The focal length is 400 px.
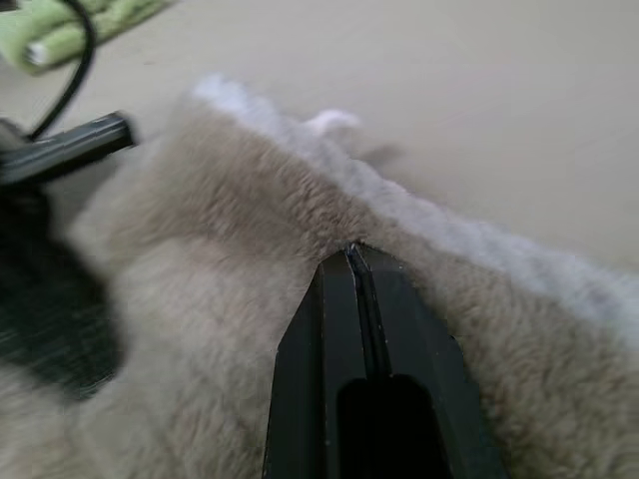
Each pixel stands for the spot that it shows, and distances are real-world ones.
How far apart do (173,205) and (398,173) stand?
6.1cm

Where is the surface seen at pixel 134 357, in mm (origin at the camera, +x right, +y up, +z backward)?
(-40, -26, -86)

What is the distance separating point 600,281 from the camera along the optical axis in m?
0.072

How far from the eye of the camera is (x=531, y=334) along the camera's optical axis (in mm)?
71

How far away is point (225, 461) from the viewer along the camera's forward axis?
0.067 m

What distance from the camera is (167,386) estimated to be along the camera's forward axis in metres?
0.079

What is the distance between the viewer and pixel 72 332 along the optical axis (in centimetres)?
9.2

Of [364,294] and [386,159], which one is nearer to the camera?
[364,294]

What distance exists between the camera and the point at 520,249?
0.082 meters

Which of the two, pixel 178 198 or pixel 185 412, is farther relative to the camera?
pixel 178 198

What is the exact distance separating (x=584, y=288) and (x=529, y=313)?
0.035 feet

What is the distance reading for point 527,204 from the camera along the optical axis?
3.67 inches

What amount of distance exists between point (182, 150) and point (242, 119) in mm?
19

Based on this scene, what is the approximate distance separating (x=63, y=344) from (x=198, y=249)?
0.123 ft

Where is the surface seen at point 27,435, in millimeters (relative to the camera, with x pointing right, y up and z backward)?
(-60, -41, -81)

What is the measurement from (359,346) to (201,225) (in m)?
0.058

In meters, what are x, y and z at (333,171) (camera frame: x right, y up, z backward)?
(0.005, 0.018, -0.103)

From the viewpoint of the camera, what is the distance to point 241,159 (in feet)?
0.345

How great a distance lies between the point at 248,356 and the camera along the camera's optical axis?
0.257 feet

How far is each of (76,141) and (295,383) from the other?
4.68 inches
